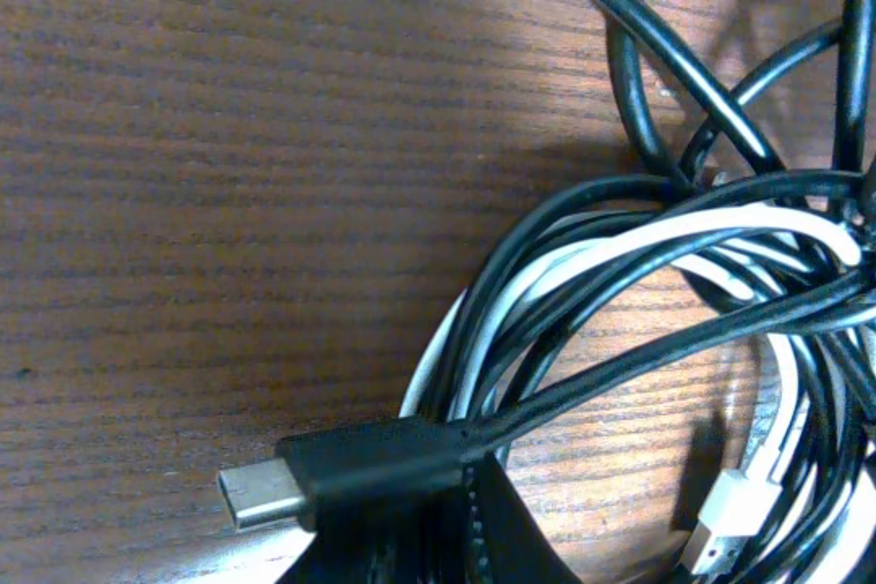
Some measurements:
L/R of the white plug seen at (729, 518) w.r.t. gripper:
Right.
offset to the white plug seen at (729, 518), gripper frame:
Right: 6.7 cm; down: 2.4 cm; forward: 1.2 cm.
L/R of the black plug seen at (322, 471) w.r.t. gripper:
Left.
